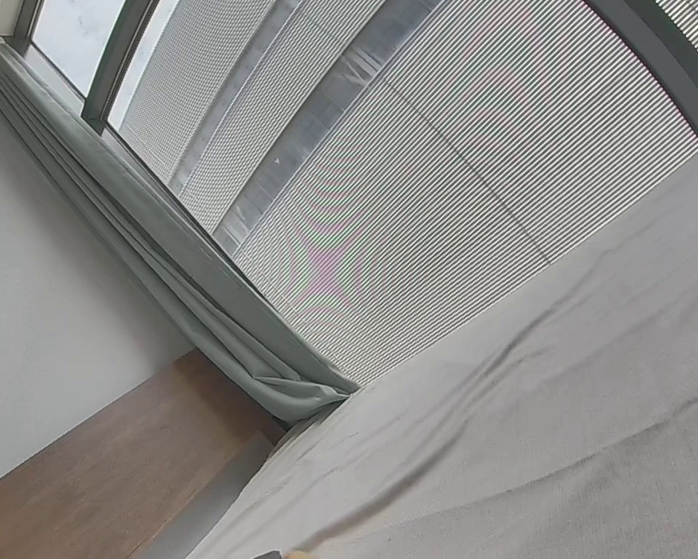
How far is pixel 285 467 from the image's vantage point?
0.96 m

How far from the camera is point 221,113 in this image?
1249 mm

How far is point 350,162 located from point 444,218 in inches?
12.08

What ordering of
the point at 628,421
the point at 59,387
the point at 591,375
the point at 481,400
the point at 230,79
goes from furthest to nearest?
1. the point at 230,79
2. the point at 59,387
3. the point at 481,400
4. the point at 591,375
5. the point at 628,421

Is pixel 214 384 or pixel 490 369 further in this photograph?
pixel 214 384

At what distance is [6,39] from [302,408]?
8.146 feet

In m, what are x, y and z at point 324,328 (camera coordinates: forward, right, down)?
(1.261, -0.079, 0.158)

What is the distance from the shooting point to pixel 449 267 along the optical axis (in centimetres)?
107.6

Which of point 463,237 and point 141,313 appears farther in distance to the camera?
point 141,313

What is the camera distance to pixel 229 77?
3.959 feet

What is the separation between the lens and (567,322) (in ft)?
1.86

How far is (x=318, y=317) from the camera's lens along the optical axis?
4.138 ft

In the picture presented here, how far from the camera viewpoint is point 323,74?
1.10m

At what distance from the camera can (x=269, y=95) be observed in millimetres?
1170

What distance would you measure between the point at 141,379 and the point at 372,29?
126.8 centimetres

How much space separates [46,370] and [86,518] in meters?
0.48

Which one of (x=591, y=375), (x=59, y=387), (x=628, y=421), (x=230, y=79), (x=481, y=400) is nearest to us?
(x=628, y=421)

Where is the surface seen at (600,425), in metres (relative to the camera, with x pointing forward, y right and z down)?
(0.321, 0.243, 0.124)

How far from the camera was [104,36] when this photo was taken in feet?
4.59

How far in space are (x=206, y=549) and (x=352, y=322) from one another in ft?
2.55

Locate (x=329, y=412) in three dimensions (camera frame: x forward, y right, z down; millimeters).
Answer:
(1173, -55, 416)

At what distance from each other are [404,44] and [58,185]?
144.4 centimetres

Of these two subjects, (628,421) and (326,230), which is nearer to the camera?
(628,421)
